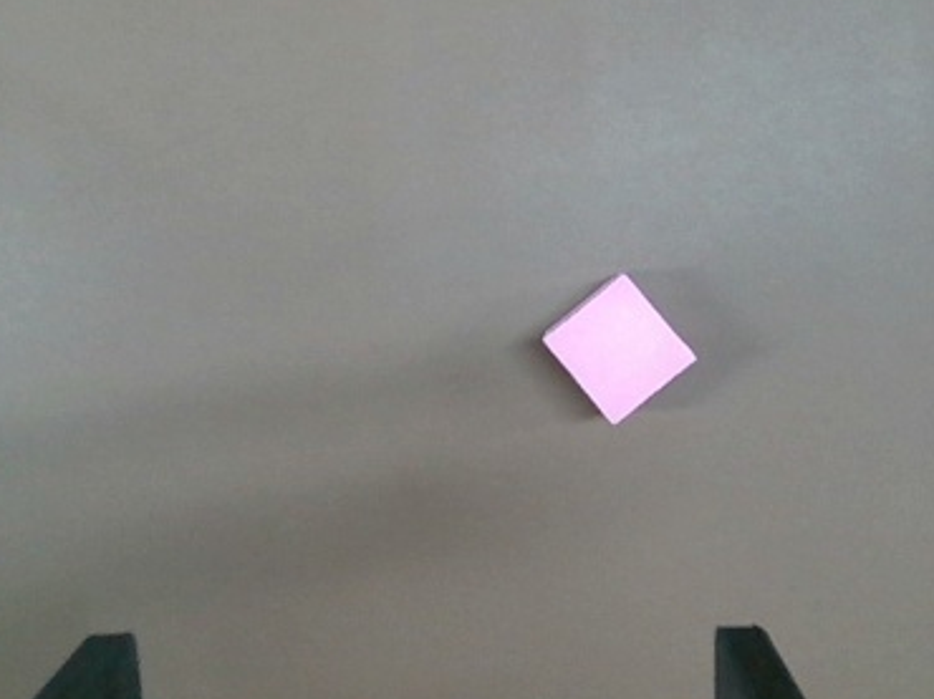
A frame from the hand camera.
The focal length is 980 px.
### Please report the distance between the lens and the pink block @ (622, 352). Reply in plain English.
Somewhere near 21.3 inches.

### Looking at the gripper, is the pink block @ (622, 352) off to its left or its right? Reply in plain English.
My answer: right.

